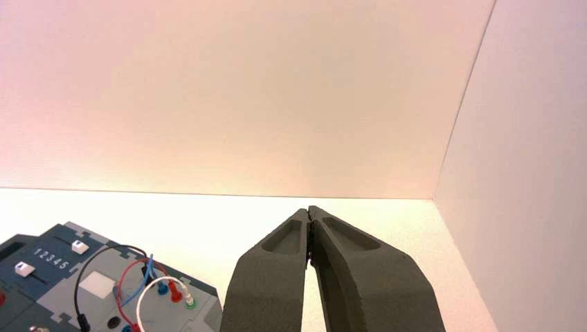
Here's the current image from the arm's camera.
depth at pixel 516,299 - 0.382 m
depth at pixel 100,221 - 0.590 m
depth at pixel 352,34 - 0.465 m
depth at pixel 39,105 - 0.558 m
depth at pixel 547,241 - 0.339 m
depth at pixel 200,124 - 0.562 m
